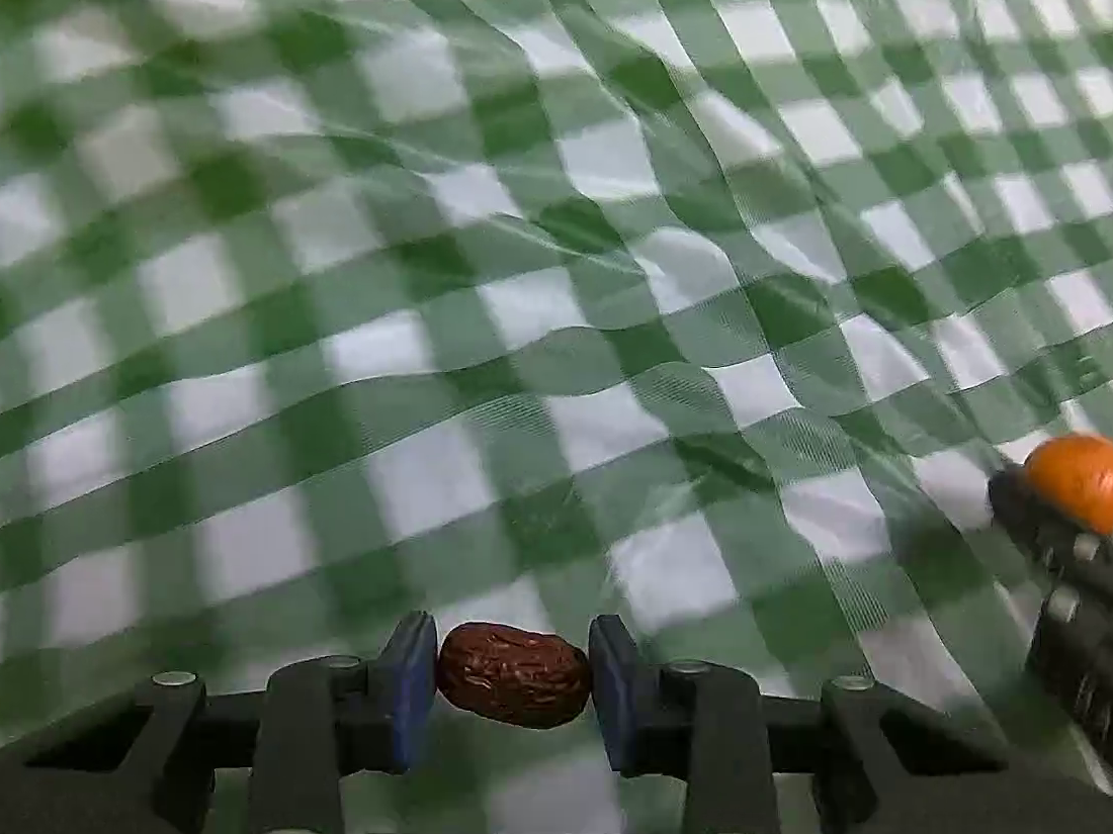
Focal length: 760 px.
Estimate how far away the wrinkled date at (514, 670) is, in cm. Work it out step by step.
Real size: about 1.8 cm
Edge pixels: (504, 722), (522, 630)
Size in the image = sqrt((522 - 504)^2 + (722 - 630)^2) = 94 px
Distance = focal length * real size / size in the image = 760 * 1.8 / 94 = 14.6 cm
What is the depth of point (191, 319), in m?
0.27
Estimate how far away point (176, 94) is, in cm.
23.8
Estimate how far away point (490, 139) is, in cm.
26.9
